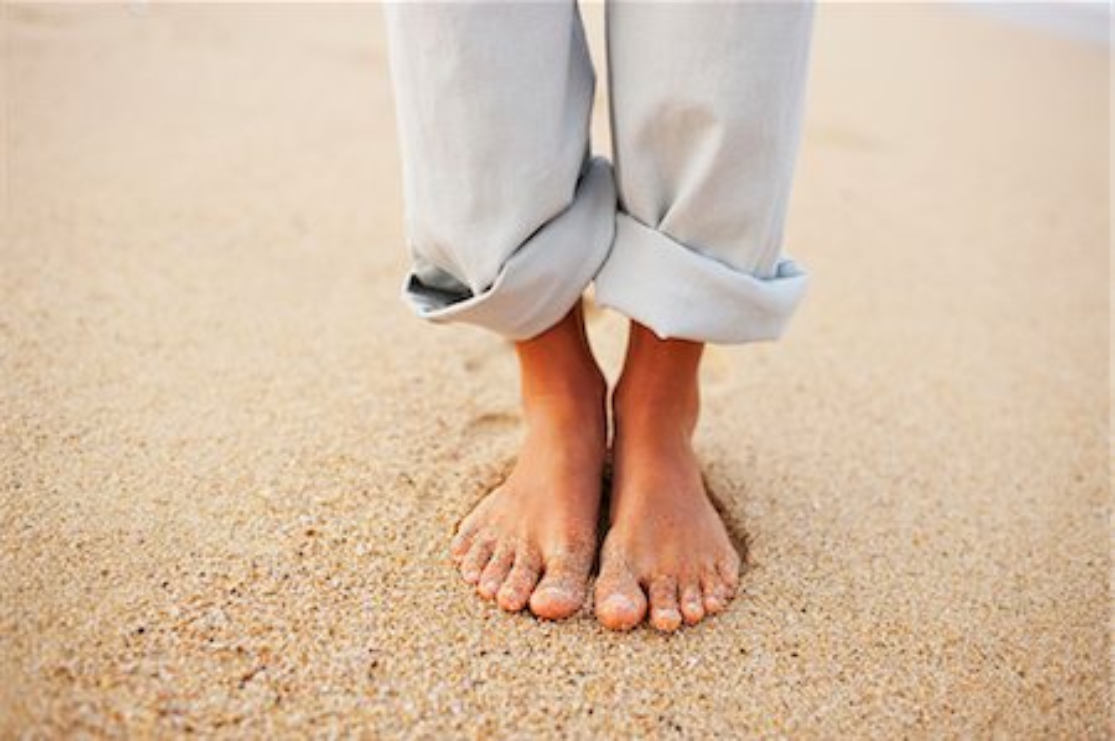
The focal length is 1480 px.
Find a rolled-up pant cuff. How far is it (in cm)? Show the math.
Pixel: (536, 268)
Edges: (432, 320), (613, 211)
Span in the image = sqrt((613 - 432)^2 + (320 - 211)^2) = 211 px
True span ≈ 13.5 cm
Depth = focal length * true span / span in the image = 1480 * 13.5 / 211 = 94.7 cm
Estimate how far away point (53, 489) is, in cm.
101.7
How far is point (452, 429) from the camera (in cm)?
114.5
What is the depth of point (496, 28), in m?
0.869
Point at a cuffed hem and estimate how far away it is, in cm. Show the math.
Pixel: (692, 288)
Edges: (600, 268), (791, 313)
Span in the image = sqrt((791 - 600)^2 + (313 - 268)^2) = 196 px
True span ≈ 12.5 cm
Depth = focal length * true span / span in the image = 1480 * 12.5 / 196 = 94.4 cm
